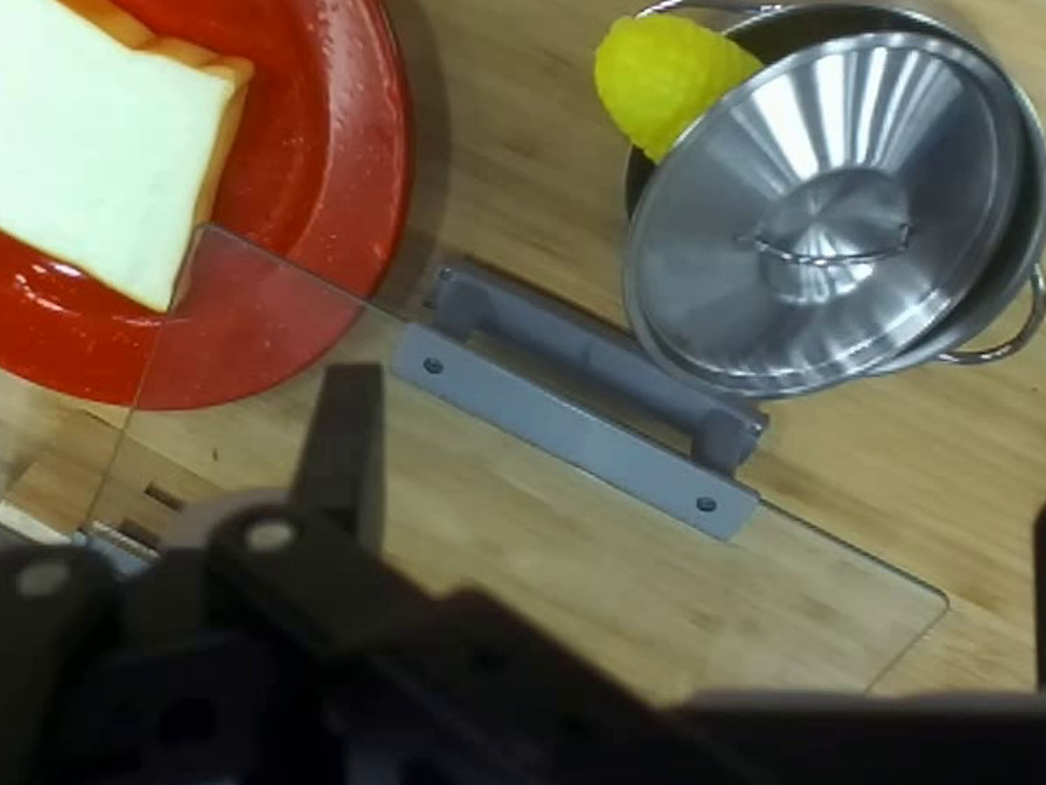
In actual dimensions, is the yellow lemon or the lid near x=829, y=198 shorter in length?
(A) the lid (B) the yellow lemon

B

Horizontal direction for moving the lid to the handle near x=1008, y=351? (left/right)
(A) right (B) left

A

With the yellow lemon as the reference, is the lid to its left or right in the image?
(A) right (B) left

A

